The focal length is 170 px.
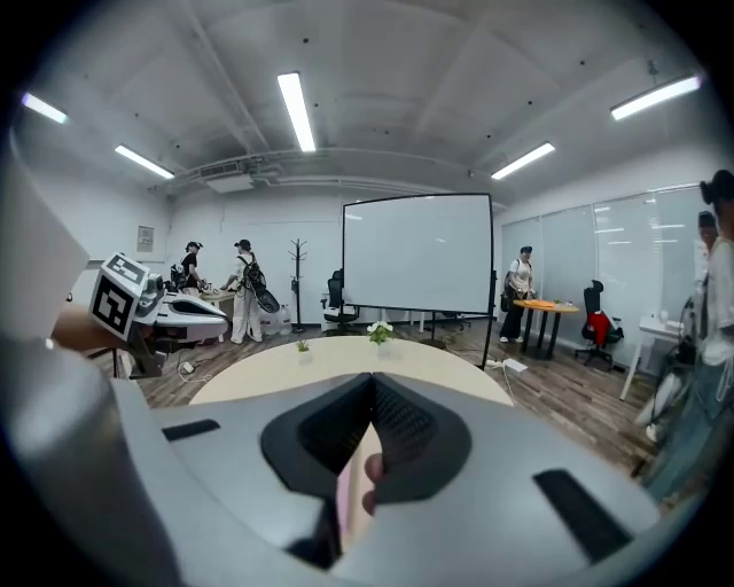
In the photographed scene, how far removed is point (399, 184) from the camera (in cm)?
270.2

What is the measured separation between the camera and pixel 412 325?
3617 millimetres

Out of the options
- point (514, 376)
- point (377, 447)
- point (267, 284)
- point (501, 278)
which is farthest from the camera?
point (501, 278)

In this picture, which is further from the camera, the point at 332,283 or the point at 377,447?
the point at 332,283

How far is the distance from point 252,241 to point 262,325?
167.5cm

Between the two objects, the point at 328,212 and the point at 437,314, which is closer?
the point at 328,212

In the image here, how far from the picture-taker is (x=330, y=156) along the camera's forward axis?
2.638 m

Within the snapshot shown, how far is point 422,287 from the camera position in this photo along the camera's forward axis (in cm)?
127.6

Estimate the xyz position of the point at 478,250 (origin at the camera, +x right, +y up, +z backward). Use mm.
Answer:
(753, 316, -1098)

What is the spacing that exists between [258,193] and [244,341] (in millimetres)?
2938

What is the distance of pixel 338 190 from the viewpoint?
10.260 ft

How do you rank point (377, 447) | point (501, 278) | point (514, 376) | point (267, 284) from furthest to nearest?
point (501, 278) > point (267, 284) > point (514, 376) > point (377, 447)

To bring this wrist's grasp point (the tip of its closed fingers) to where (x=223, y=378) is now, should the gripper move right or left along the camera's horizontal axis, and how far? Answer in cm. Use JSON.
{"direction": "left", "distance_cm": 51.2}

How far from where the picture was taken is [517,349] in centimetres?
212.2

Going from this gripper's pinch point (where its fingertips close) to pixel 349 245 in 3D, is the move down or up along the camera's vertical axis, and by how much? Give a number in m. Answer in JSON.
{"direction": "up", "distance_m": 0.469}

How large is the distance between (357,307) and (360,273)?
57.58 inches

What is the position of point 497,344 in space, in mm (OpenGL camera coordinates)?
(1999, -809, -2375)

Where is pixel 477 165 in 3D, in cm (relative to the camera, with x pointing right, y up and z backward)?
(226.1, 280.3, -287.2)

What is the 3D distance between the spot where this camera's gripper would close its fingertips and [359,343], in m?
0.797

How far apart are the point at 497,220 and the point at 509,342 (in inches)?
112.24

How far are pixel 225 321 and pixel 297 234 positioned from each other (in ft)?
11.042

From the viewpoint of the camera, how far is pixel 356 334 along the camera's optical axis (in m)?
2.927

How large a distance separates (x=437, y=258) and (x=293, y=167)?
3.285 m

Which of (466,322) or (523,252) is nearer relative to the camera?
(523,252)

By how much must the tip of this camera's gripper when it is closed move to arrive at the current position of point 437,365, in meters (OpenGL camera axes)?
(0.264, -0.231, -0.533)

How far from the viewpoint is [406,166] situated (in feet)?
10.079

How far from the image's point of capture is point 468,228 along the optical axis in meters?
1.102
